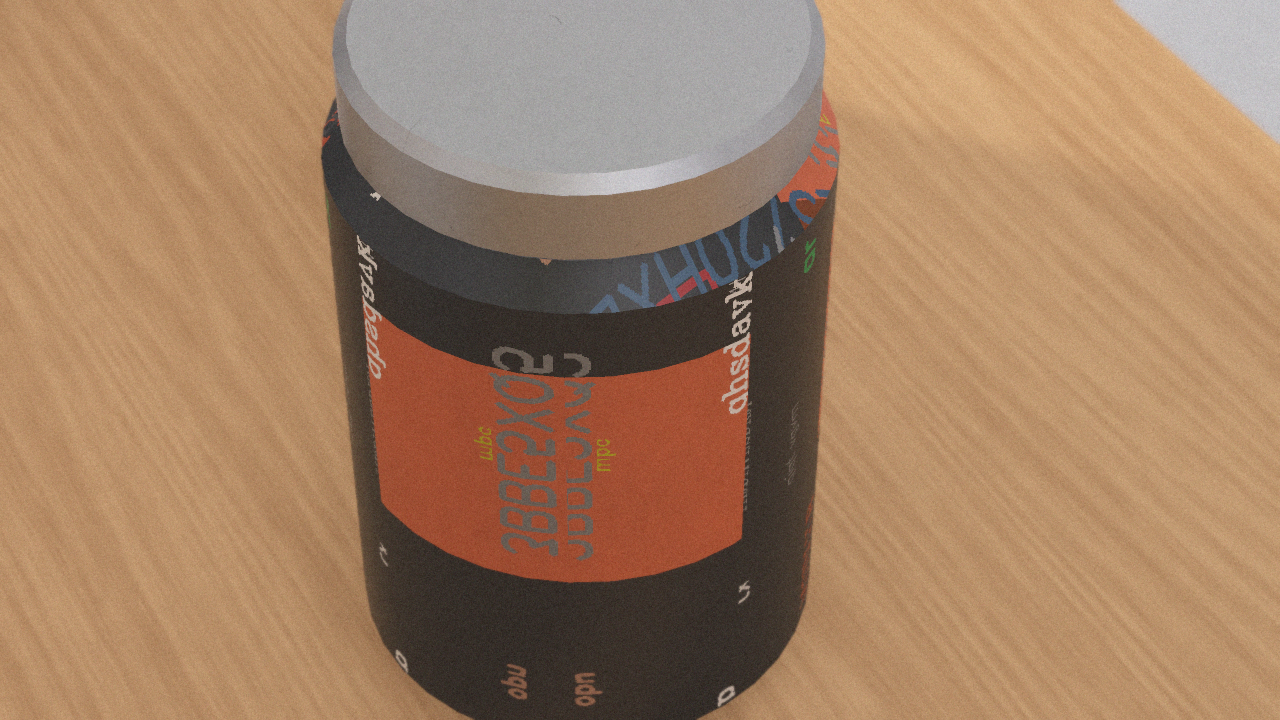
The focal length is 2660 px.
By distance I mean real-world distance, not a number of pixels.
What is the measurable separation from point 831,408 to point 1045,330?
0.149ft

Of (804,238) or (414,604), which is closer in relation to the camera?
(804,238)

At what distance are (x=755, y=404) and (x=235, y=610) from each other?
0.366 feet

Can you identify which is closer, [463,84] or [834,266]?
[463,84]

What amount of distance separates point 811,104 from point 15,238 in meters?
0.21

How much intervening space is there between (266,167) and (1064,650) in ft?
0.62

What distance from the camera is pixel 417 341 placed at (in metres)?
0.37

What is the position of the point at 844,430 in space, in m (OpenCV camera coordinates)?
(0.036, 0.013, 0.473)

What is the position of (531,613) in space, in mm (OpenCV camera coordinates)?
(-16, 38, 395)

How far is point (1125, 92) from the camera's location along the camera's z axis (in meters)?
0.54

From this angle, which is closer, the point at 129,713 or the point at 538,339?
the point at 538,339

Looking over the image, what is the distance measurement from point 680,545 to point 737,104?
2.80 inches

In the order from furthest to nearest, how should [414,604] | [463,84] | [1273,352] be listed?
[1273,352] → [414,604] → [463,84]

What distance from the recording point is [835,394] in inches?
18.88

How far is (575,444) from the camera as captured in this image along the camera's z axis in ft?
1.21

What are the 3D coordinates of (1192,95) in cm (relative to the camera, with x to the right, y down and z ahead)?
(11.3, -5.4, 54.2)

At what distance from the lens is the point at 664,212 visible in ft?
1.14

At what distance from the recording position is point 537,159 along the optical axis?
13.53 inches

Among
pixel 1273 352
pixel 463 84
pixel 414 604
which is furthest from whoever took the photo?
pixel 1273 352

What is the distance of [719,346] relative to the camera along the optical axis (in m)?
0.36

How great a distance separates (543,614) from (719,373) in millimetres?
52

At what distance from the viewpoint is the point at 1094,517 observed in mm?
458

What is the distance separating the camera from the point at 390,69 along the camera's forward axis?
357 millimetres
